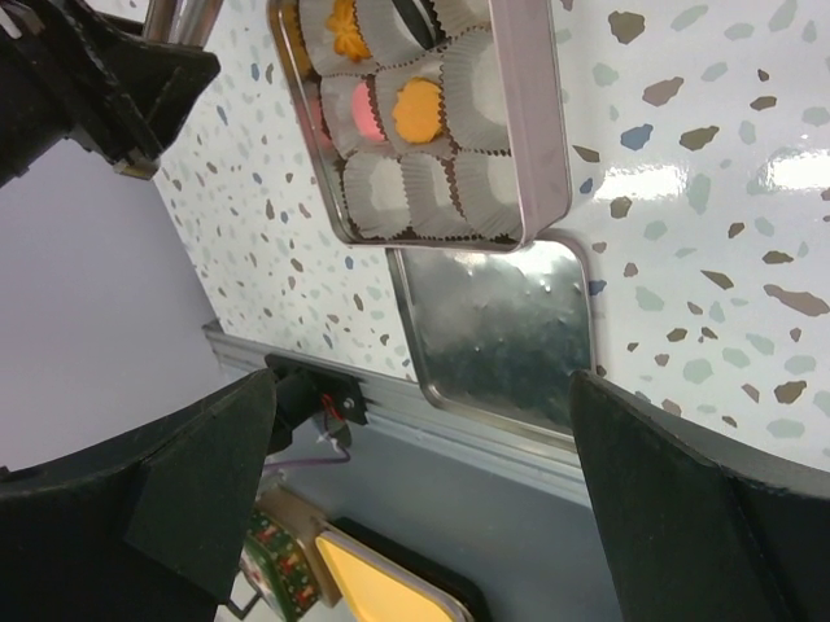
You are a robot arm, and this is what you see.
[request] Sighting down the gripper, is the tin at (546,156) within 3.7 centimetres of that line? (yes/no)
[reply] No.
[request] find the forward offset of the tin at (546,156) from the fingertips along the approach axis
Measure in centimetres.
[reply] 18.3 centimetres.
